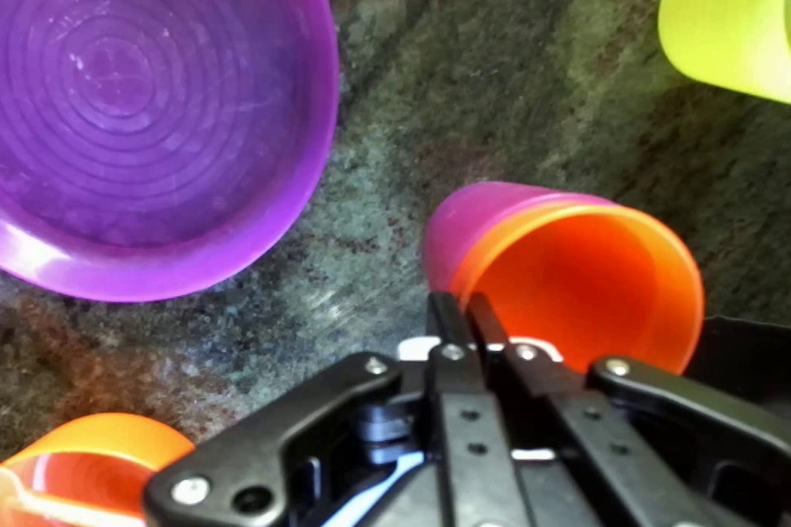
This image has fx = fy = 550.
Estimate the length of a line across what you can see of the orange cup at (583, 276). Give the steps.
Physical size: about 7.5 cm
Edges: (490, 226), (697, 339)
Size in the image = sqrt((697 - 490)^2 + (339 - 226)^2) = 236 px
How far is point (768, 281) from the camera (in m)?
0.275
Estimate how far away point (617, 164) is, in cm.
25.2
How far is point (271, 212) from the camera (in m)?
0.242
